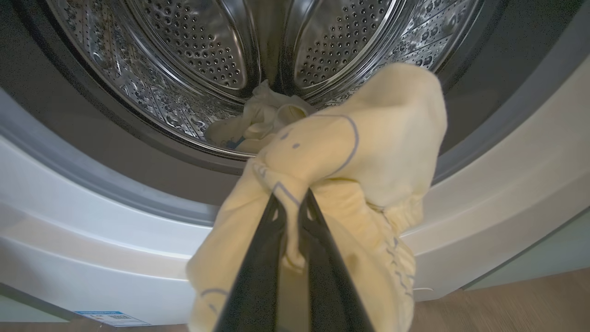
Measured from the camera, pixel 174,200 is 17.6 cm away.
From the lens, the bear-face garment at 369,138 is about 9.5 cm away.
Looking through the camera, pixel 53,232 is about 18.1 cm away.
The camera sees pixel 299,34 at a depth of 42.4 cm.
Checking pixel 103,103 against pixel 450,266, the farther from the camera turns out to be pixel 450,266.
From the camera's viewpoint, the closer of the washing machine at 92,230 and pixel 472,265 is the washing machine at 92,230.
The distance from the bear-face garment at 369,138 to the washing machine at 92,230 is 24.4 cm.
